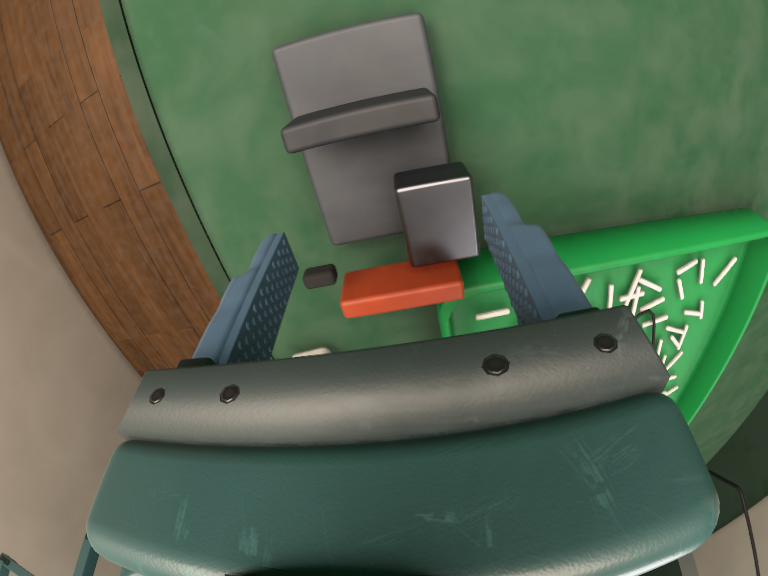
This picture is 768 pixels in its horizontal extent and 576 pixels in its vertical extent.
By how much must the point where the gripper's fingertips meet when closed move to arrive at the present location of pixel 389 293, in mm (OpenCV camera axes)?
(3, 26, 64)

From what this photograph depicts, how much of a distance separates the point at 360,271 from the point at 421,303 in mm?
49

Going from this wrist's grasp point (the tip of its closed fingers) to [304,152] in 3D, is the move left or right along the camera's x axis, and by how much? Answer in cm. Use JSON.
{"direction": "left", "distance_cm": 4.9}

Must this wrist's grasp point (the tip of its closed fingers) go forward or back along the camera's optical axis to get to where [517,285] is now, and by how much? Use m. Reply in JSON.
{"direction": "back", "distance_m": 0.049}

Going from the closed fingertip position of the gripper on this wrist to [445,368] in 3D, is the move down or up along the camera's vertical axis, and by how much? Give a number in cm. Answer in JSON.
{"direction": "down", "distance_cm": 3.7}

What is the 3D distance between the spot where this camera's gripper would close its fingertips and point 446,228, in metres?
0.071

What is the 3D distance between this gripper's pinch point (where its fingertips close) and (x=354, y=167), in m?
0.087

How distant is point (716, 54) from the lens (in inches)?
6.30

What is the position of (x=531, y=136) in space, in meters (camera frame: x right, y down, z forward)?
(0.100, -0.103, 0.221)

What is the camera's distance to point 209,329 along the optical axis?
0.106 meters

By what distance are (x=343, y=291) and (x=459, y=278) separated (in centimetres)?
7.1

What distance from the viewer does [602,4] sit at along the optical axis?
0.521ft

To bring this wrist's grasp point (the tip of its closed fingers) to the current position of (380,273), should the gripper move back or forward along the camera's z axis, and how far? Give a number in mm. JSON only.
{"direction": "forward", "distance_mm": 82}

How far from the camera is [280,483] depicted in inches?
1.90

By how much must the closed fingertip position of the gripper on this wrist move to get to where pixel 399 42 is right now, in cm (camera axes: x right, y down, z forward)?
(0.8, -11.4, 2.2)

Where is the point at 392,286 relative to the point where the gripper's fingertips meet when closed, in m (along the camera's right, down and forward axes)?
(0.005, 0.022, 0.068)

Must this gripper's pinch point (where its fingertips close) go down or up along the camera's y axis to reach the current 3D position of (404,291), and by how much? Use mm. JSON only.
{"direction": "down", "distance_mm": 25}

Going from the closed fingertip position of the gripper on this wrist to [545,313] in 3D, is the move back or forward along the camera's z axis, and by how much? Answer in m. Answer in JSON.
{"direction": "back", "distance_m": 0.068}

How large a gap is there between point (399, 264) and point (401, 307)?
3.2 cm

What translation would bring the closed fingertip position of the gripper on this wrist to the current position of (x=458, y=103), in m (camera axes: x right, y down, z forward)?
(0.047, -0.094, 0.059)
